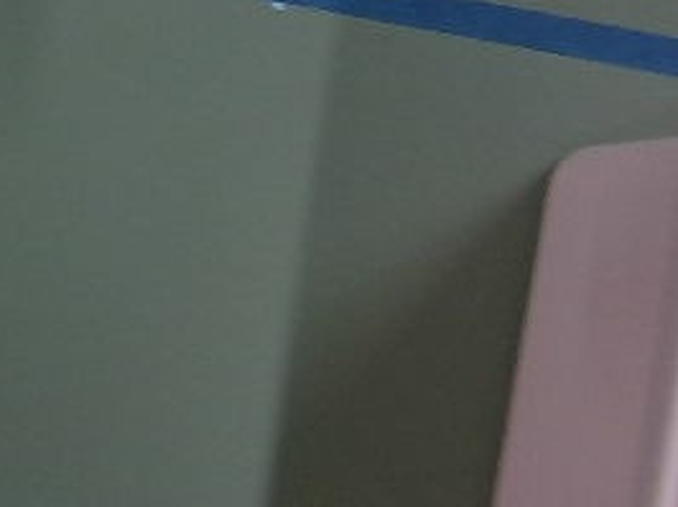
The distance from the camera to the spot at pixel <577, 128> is 32.9 cm.
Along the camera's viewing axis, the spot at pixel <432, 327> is 32.9 cm out.
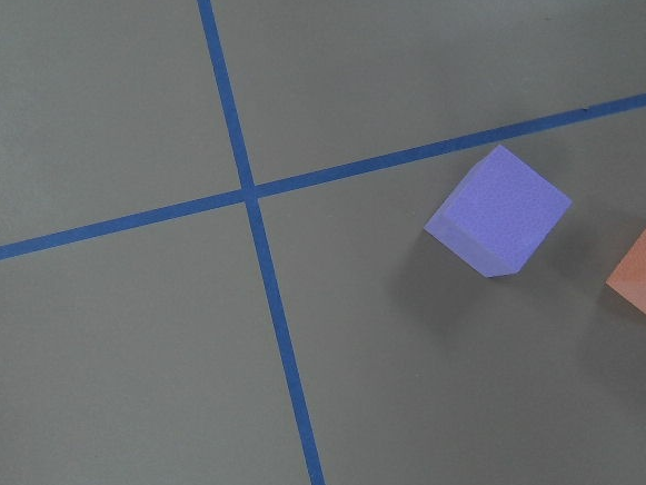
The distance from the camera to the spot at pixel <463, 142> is 39.9 cm.
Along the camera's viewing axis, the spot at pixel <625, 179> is 40.0 cm out.
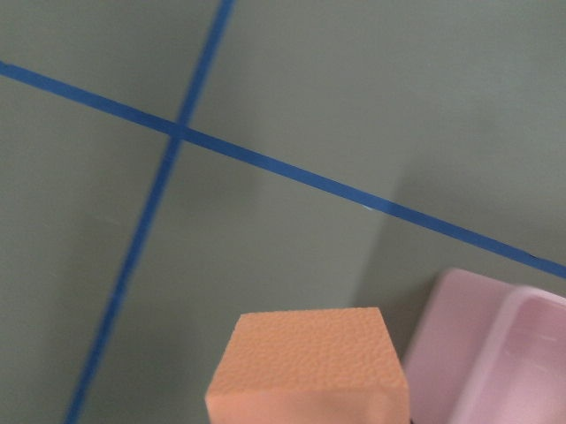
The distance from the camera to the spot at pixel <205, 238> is 30.6 cm.
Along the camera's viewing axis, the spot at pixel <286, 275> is 31.3 cm out.
